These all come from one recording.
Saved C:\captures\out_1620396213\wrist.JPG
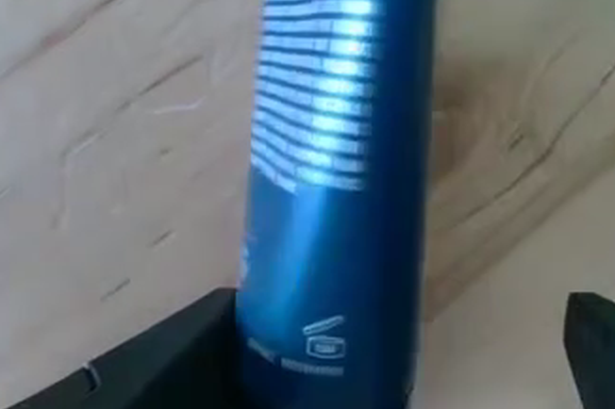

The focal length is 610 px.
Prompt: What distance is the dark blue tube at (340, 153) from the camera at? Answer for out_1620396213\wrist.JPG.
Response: 8.5 cm.

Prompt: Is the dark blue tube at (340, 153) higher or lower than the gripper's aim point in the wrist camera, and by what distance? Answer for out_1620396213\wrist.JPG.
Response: I'd say 3.4 cm up.

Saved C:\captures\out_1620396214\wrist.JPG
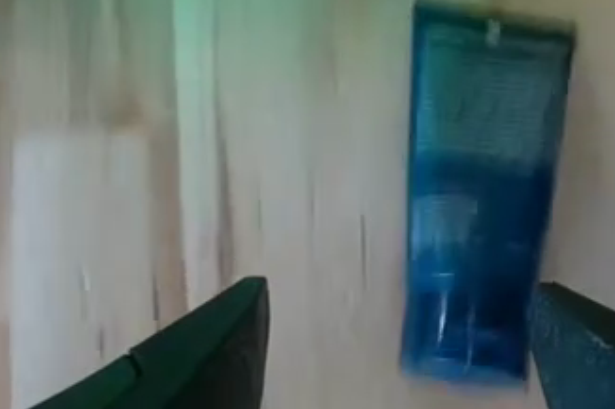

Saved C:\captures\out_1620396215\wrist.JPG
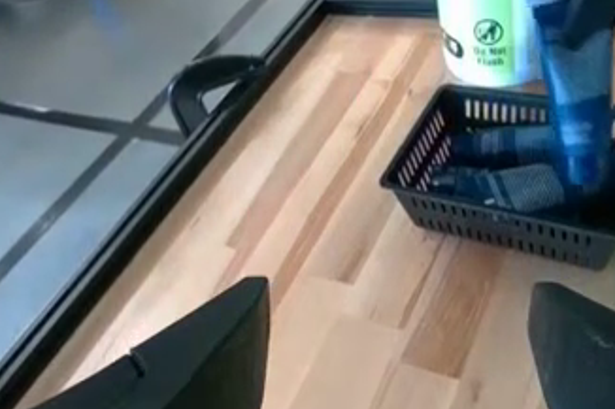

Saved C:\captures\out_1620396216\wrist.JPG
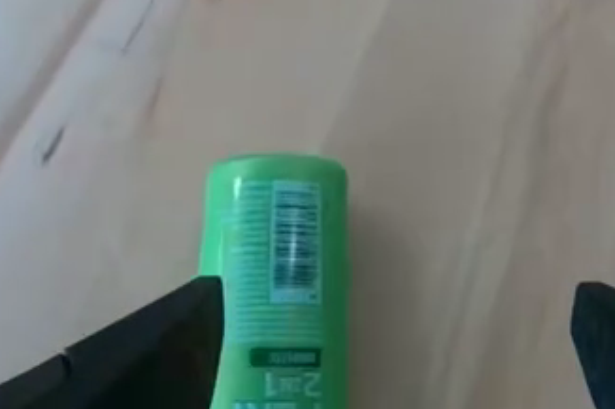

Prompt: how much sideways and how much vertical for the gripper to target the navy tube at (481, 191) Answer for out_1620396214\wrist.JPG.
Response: The offset is 2.1 cm right and 1.3 cm up.

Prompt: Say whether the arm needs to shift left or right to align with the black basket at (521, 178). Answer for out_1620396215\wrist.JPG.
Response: It's right for the black basket at (521, 178).

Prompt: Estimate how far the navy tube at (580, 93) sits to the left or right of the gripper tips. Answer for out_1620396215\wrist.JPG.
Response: My estimate is 11.9 cm right.

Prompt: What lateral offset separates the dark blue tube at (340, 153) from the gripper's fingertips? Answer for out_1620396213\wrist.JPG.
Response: Approximately 1.1 cm left.

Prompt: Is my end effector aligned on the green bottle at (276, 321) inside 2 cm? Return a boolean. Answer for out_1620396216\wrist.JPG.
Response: false

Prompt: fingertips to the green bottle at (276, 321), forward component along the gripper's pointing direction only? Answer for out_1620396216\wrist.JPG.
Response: 2.8 cm forward.

